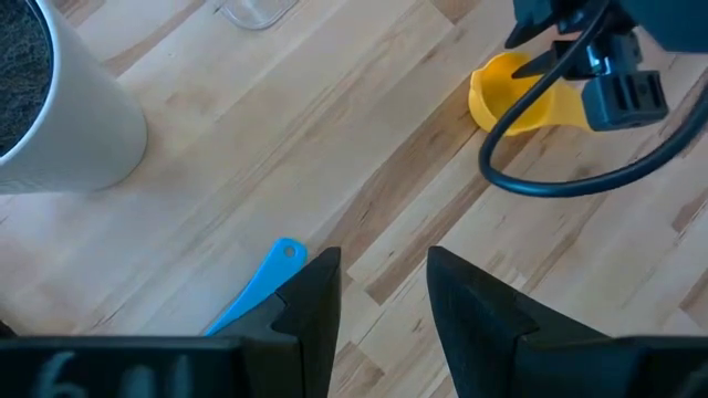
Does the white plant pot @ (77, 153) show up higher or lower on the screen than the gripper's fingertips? higher
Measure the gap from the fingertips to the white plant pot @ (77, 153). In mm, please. approximately 220 millimeters
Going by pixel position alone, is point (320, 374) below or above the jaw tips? below
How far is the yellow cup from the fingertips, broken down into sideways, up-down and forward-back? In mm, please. right by 124 millimeters, then up by 40 millimeters, then forward by 259 millimeters
